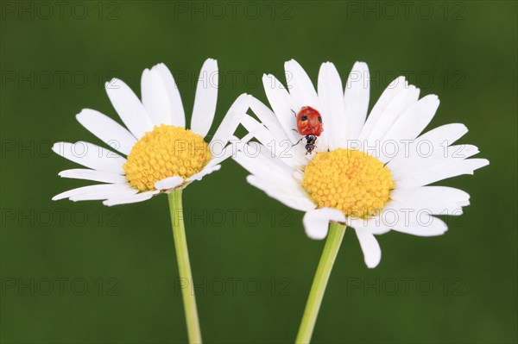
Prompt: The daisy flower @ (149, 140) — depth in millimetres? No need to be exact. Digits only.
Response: 146

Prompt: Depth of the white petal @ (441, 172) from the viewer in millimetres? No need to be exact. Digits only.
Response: 137

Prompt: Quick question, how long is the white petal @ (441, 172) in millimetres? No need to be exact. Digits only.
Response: 13

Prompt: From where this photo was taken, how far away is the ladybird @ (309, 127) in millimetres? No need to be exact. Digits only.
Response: 136

